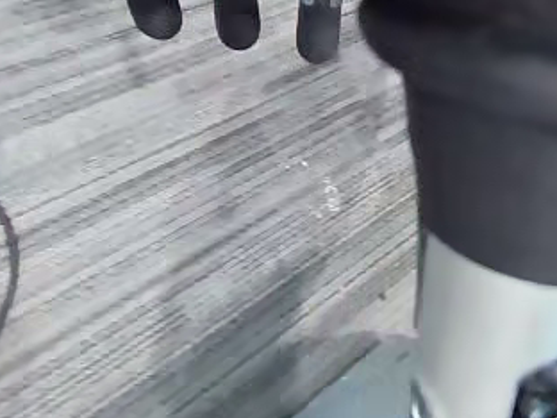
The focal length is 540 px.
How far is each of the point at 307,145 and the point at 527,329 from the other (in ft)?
1.722

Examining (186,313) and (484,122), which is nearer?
(484,122)

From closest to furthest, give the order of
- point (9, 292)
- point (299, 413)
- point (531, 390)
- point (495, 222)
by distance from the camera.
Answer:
point (495, 222), point (531, 390), point (9, 292), point (299, 413)

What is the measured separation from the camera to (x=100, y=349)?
519mm

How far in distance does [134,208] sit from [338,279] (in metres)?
0.239

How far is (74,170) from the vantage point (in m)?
0.513

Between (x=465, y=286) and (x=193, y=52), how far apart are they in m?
0.511

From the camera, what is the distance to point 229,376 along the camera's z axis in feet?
1.860

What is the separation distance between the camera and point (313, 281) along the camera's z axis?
60.8 cm

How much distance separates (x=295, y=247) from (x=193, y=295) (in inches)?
4.73

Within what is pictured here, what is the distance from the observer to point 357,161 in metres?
0.638

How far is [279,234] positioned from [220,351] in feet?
0.427

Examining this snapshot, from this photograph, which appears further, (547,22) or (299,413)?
(299,413)

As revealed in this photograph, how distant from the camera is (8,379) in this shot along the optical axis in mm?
490

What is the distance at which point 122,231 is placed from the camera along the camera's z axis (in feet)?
1.734

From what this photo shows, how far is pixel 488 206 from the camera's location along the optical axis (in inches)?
3.10

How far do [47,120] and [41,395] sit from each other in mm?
239

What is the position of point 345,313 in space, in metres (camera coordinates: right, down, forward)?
(0.077, 0.118, 0.625)

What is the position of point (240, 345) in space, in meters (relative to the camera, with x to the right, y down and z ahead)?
(-0.038, 0.138, 0.573)

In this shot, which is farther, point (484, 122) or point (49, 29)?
point (49, 29)

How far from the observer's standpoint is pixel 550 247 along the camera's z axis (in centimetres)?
8.0

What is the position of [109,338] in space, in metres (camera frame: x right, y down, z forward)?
(-0.153, 0.116, 0.522)

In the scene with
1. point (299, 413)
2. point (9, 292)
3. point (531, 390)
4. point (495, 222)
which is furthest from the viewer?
point (299, 413)
